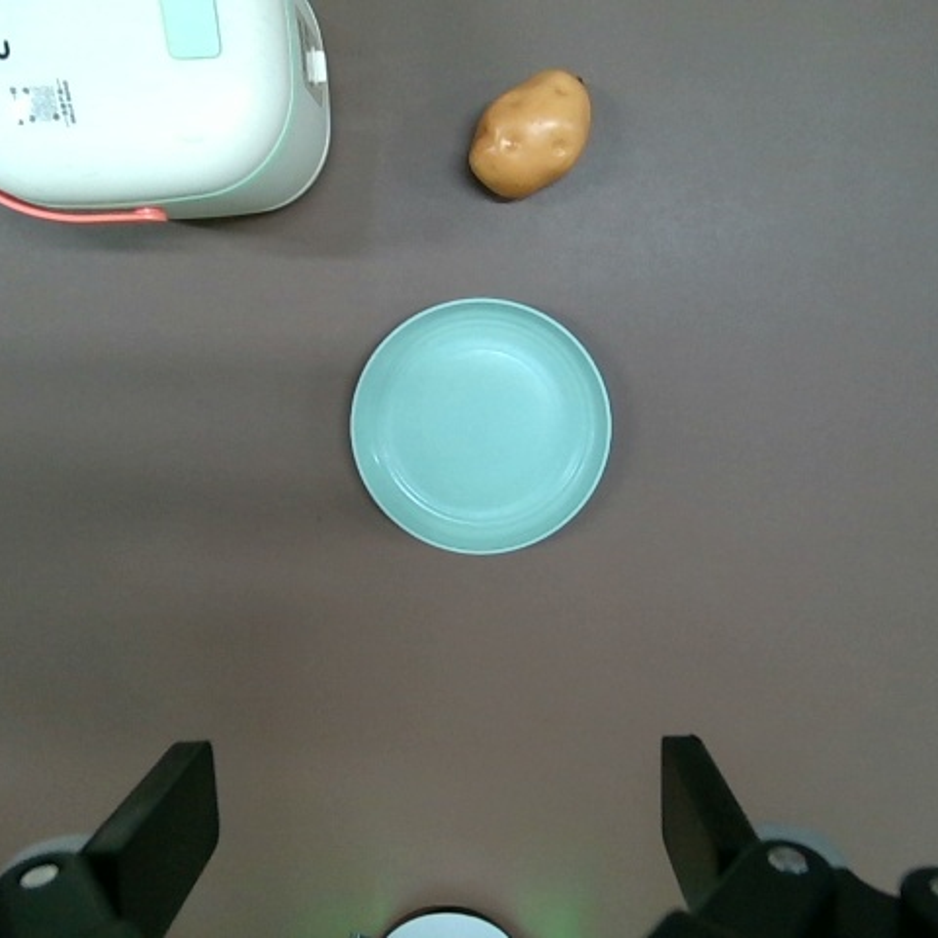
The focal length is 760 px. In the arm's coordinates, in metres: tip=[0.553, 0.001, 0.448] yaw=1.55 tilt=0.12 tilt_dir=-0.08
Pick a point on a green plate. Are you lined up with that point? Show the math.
Green plate: at (481, 409)
Where the gripper would land: (486, 398)
Gap right in the picture ≈ -0.004 m
Gap up in the picture ≈ -0.008 m
Picture right, in the arm's axes = (cos(yaw), sin(yaw)) = (cos(1.55), sin(1.55)) = (0.021, 1.000)
Picture up, in the arm's axes = (-sin(yaw), cos(yaw)) = (-1.000, 0.021)
Move = gap right × picture right + gap up × picture up = -0.004 × (0.021, 1.000) + (-0.008) × (-1.000, 0.021) = (0.008, -0.004) m
Target = tip + move = (0.553, 0.001) + (0.008, -0.004) = (0.561, -0.003) m
Length of the move = √(0.008² + (-0.004)²) = 0.009 m
Lined up (within 0.02 m)? 0.009 < 0.02, so yes
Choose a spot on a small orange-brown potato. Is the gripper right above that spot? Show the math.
Small orange-brown potato: at (530, 141)
Where the gripper would land: (486, 398)
Gap right in the picture ≈ 0.034 m
Gap up in the picture ≈ 0.179 m
Picture right, in the arm's axes = (cos(yaw), sin(yaw)) = (cos(1.55), sin(1.55)) = (0.021, 1.000)
Picture up, in the arm's axes = (-sin(yaw), cos(yaw)) = (-1.000, 0.021)
Move = gap right × picture right + gap up × picture up = 0.034 × (0.021, 1.000) + 0.179 × (-1.000, 0.021) = (-0.178, 0.038) m
Target = tip + move = (0.553, 0.001) + (-0.178, 0.038) = (0.375, 0.039) m
Length of the move = √((-0.178)² + 0.038²) = 0.182 m
Lined up (within 0.02 m)? 0.182 ≥ 0.02, so no
